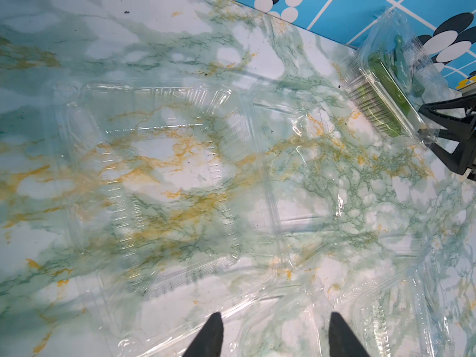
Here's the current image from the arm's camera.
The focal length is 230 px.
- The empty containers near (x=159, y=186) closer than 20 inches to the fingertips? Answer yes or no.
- yes
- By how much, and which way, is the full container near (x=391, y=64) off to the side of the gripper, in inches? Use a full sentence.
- The left/right gap between the gripper fingers and the full container near (x=391, y=64) measures 7.4 inches right.
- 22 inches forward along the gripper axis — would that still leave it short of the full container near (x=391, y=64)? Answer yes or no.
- no
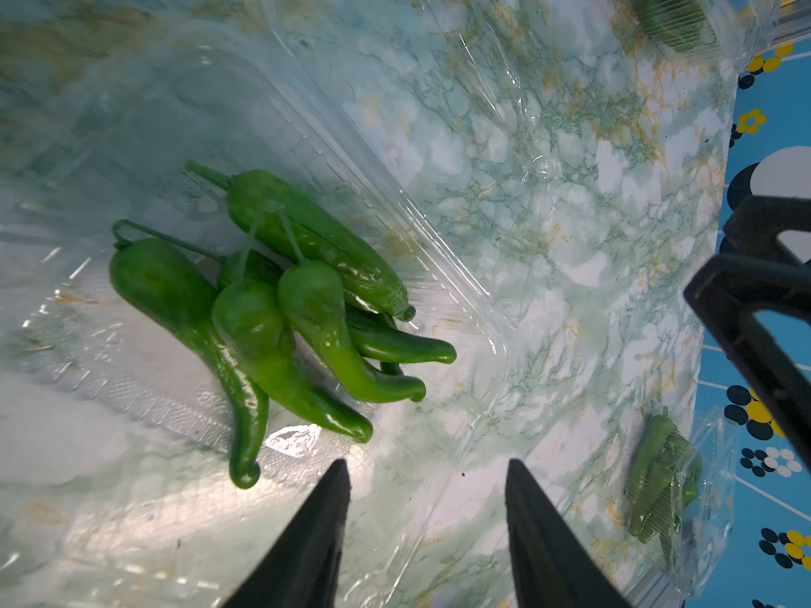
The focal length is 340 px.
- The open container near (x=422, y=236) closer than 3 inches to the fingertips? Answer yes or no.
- no
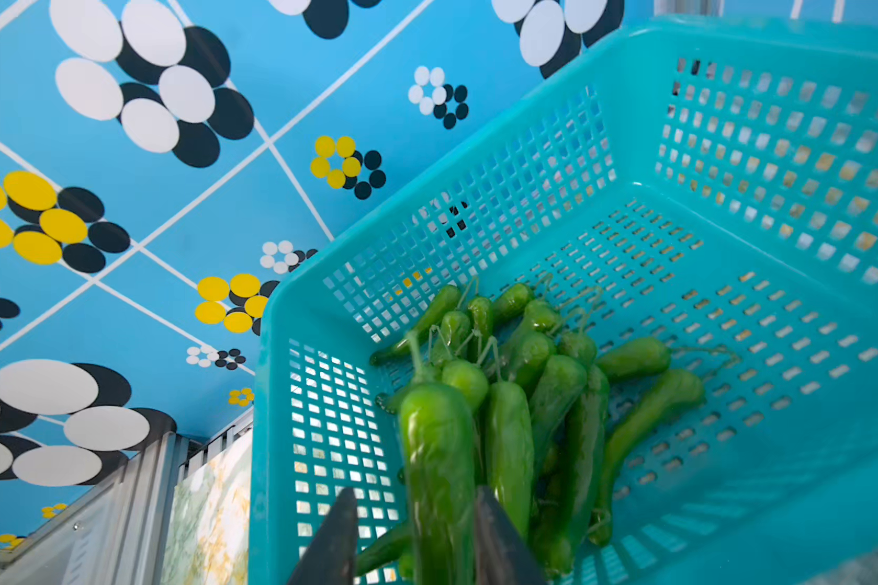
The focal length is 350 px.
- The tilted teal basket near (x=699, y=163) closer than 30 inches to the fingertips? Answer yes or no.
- yes
